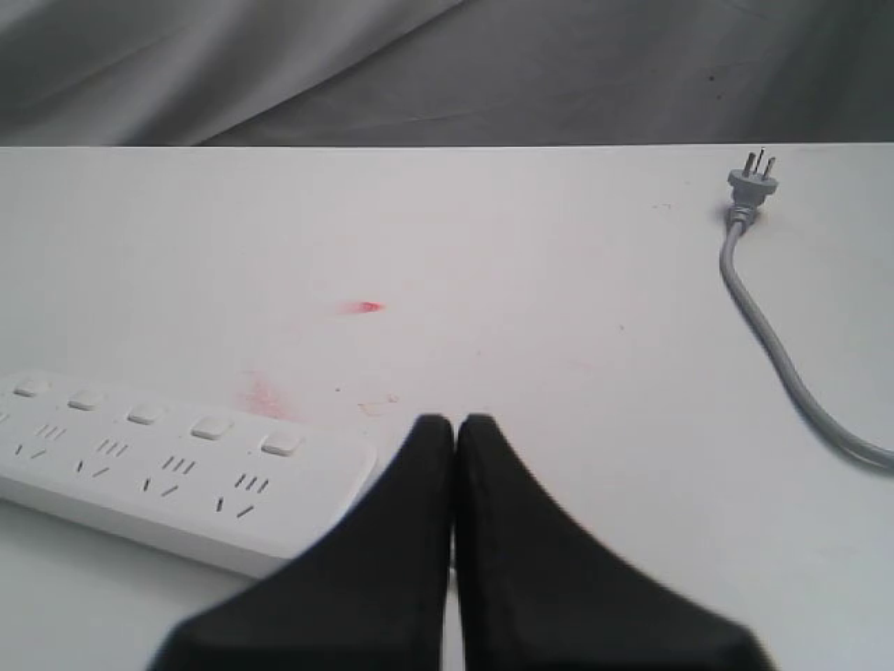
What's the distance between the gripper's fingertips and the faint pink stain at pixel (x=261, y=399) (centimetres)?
About 30.9 cm
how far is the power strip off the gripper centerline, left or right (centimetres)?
Left 9.7 cm
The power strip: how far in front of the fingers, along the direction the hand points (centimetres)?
About 16.5 cm
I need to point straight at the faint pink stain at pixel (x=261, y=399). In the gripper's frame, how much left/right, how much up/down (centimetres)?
Left 10.8 cm, down 12.0 cm
